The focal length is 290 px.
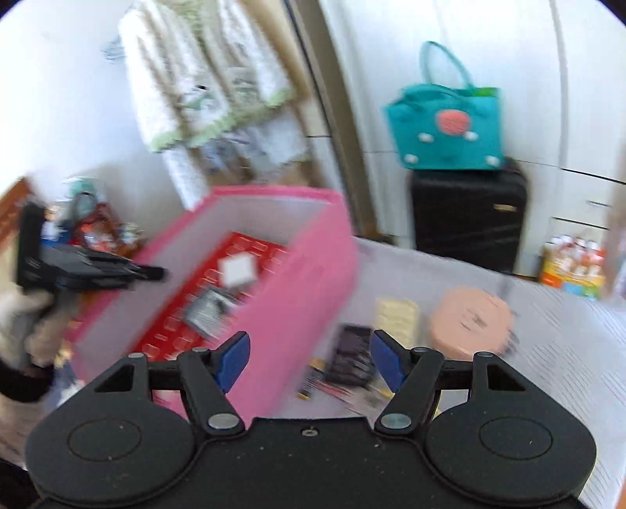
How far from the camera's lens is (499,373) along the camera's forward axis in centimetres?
7.3

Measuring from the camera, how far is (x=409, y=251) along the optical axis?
0.346 metres

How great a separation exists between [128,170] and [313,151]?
0.986 metres

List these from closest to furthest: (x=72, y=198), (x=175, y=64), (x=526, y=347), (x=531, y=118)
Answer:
(x=526, y=347) < (x=531, y=118) < (x=175, y=64) < (x=72, y=198)

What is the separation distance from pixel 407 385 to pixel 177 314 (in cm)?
34.5

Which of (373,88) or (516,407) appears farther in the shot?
(373,88)

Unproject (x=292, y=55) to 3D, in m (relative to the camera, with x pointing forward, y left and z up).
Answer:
(0.930, 0.064, 0.874)

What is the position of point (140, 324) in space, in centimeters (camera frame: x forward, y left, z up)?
(33.6, 22.4, -7.0)

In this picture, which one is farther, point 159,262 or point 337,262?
point 159,262

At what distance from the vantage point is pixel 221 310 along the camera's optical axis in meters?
0.334

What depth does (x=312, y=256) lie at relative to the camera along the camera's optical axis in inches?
10.06

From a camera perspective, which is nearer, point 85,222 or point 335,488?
point 335,488

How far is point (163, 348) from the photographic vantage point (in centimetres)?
32.1

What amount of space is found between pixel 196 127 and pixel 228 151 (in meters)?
0.718

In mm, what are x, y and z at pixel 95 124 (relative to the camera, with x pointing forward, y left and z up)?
(1029, 1078, 748)

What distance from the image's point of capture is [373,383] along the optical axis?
9.73 inches

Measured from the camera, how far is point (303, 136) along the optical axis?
3.989 ft

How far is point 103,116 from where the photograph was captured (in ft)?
3.429

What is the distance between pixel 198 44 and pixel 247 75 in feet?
0.789

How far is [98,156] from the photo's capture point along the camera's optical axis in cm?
110.5

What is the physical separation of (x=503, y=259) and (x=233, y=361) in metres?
0.920

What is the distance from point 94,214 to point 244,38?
39.86 inches

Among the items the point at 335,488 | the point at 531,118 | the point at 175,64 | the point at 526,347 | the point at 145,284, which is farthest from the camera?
the point at 175,64
